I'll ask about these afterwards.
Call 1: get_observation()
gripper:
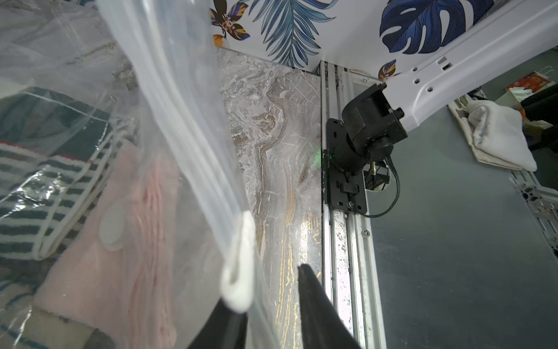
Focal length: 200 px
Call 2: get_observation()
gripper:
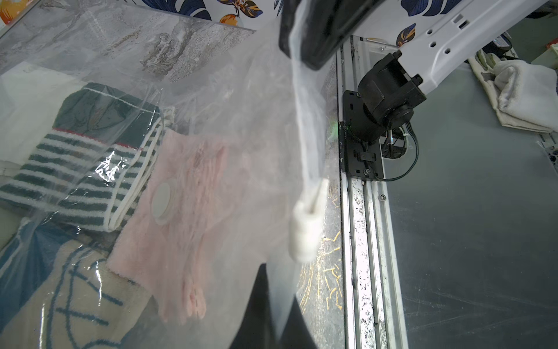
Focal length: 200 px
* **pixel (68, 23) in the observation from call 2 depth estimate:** 17.1 inches
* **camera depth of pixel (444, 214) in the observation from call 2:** 14.3 inches
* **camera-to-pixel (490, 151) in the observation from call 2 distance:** 17.2 inches
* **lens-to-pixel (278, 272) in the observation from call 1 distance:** 11.2 inches
